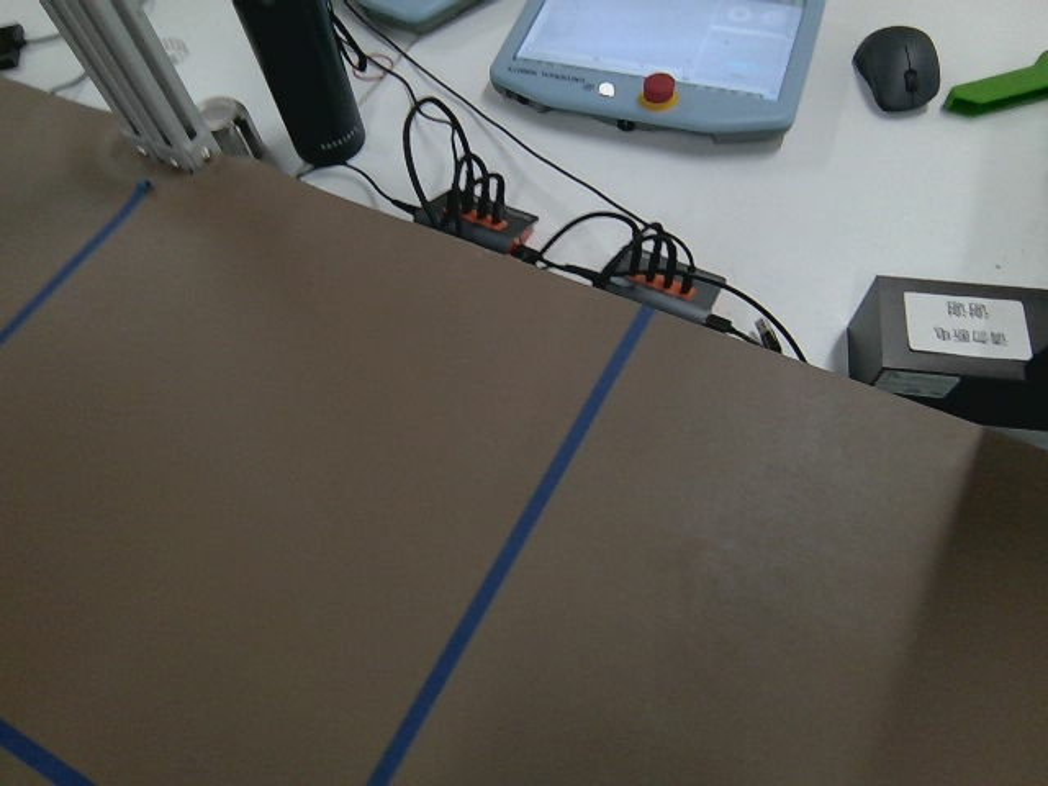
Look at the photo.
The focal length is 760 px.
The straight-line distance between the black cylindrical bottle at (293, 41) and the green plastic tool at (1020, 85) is 25.9 inches.
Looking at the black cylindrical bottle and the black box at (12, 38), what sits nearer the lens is the black cylindrical bottle.
